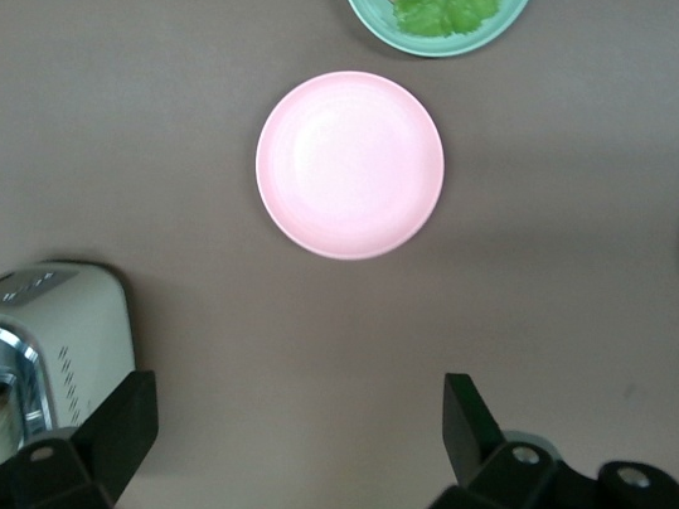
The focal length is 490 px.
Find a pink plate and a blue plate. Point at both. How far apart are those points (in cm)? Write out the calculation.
Pink plate: pixel (349, 156), depth ≈ 53.7 cm
Blue plate: pixel (372, 8), depth ≈ 49.9 cm
Offset in the image plane ≈ 15.0 cm
Depth offset = 53.7 - 49.9 = 3.8 cm
Straight-line distance = √(offset in the image plane² + depth offset²) = √(15.0² + 3.8²) = 15.5 cm
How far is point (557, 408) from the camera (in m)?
0.591
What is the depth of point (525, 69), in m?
0.514
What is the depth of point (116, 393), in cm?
13.3
